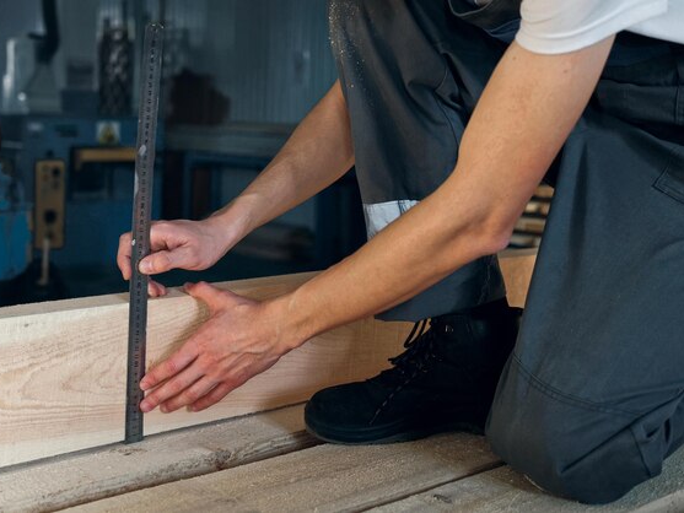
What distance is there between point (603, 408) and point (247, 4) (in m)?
3.54

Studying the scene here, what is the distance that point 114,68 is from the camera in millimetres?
3621

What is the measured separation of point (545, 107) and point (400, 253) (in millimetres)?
254

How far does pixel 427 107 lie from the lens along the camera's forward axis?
55.3 inches

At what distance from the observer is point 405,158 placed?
56.4 inches

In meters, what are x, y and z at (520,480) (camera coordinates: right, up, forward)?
(0.24, -0.30, 1.28)

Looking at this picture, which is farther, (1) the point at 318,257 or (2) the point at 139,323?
(1) the point at 318,257

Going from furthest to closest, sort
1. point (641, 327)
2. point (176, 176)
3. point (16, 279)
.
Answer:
1. point (176, 176)
2. point (16, 279)
3. point (641, 327)

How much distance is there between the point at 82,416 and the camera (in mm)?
1318

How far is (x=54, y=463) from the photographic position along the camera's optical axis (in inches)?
50.2

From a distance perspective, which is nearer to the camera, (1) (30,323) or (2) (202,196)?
(1) (30,323)

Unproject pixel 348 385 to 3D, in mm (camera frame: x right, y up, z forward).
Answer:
(9, -199, 1452)

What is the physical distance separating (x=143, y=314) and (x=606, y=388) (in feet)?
2.09

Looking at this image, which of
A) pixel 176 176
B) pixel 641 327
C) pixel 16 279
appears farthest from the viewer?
pixel 176 176

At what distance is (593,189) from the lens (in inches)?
48.5

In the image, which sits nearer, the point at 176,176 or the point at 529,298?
the point at 529,298

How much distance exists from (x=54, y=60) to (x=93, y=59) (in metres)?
0.19

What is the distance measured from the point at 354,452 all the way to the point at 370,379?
148mm

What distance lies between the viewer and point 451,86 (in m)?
1.40

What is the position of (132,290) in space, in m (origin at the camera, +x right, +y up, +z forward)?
(-0.30, -0.05, 1.33)

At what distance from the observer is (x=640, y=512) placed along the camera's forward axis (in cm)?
119

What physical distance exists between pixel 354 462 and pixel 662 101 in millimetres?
642

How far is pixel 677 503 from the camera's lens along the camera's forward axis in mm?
1240
